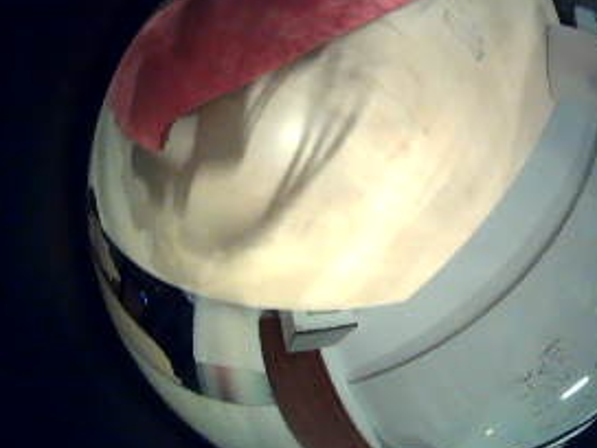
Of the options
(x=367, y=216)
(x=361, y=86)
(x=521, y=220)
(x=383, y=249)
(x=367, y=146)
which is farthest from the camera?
(x=521, y=220)

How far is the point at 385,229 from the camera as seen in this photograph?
148 millimetres

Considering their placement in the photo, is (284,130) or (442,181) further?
(442,181)

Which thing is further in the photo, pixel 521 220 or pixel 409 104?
pixel 521 220

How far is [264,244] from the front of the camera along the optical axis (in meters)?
0.148

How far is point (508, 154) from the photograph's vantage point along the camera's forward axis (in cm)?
7.9

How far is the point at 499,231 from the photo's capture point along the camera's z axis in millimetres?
314

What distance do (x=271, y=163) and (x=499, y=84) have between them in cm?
22.1

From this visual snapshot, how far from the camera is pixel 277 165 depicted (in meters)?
0.105

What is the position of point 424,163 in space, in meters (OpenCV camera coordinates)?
(0.100, -0.050, 0.101)

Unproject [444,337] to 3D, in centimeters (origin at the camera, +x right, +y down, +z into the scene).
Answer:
(57.1, 58.0, 48.4)

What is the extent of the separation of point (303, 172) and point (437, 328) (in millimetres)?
907

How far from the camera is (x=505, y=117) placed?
51mm

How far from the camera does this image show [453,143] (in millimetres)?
86

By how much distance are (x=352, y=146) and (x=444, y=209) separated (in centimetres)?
14.4

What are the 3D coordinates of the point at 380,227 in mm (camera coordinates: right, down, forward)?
(76, 5, 145)

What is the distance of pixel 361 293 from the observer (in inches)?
9.09

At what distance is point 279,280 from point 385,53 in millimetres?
209

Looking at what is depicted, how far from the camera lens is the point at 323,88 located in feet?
0.245

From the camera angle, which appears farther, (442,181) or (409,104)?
(442,181)

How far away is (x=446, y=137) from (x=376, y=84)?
3.11 inches

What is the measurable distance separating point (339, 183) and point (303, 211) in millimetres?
34

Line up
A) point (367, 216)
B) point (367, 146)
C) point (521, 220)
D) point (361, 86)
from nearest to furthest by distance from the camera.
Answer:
point (361, 86) < point (367, 146) < point (367, 216) < point (521, 220)
